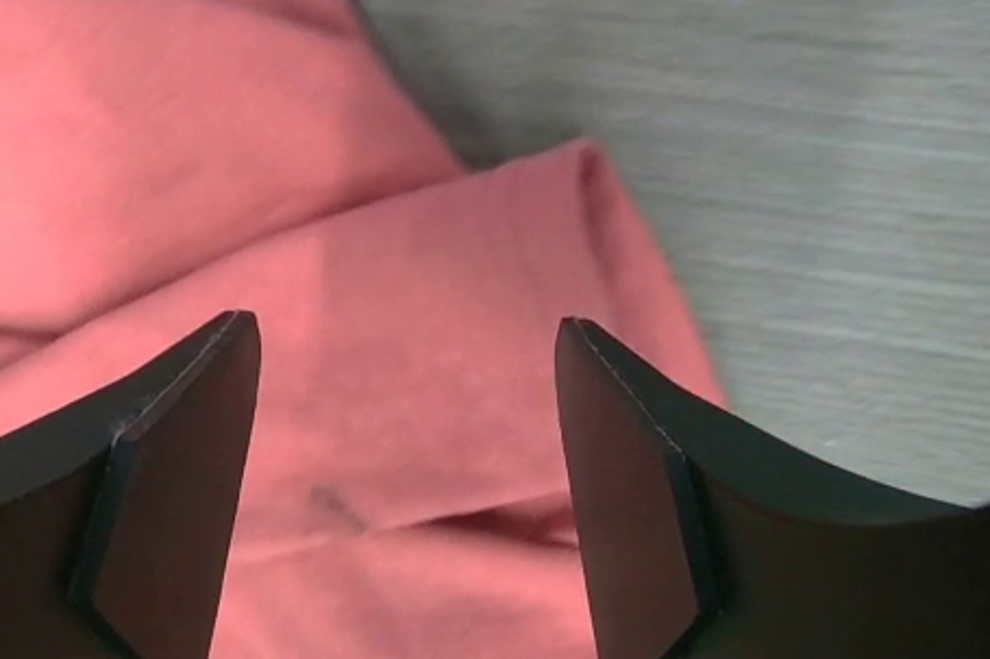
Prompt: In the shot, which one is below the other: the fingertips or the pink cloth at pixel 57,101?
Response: the fingertips

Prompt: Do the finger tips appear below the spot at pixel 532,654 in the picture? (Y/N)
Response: N

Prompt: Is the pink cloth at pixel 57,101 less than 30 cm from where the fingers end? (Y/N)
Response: Y

